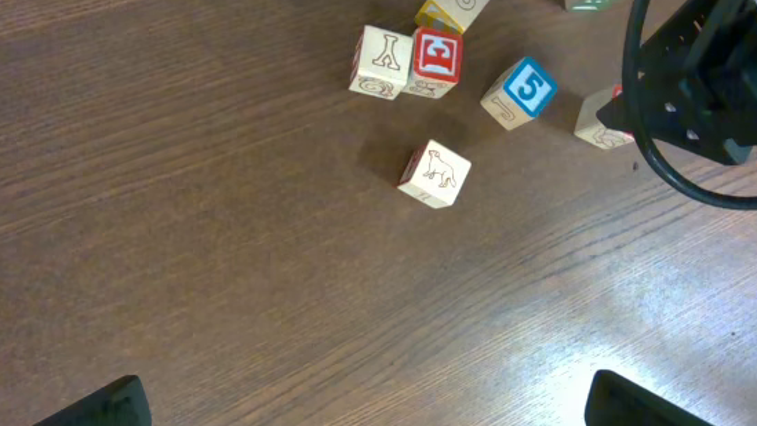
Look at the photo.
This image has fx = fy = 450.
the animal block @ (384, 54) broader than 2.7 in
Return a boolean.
False
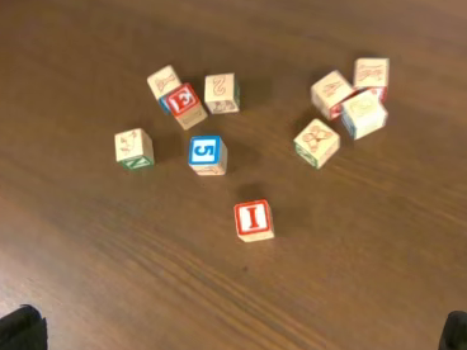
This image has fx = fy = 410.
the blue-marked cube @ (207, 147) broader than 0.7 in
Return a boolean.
True
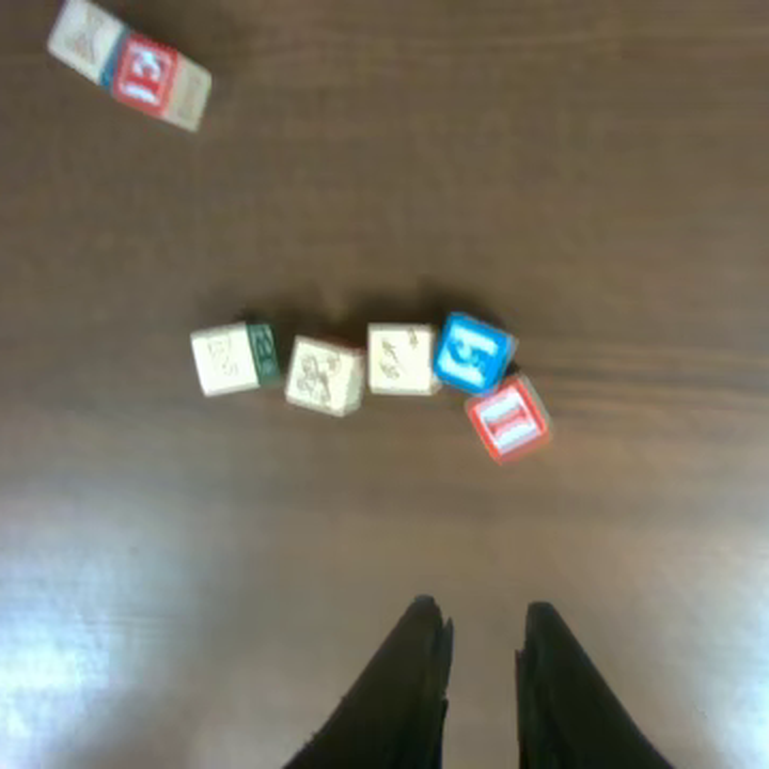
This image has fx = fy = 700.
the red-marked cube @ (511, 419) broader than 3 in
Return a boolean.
False
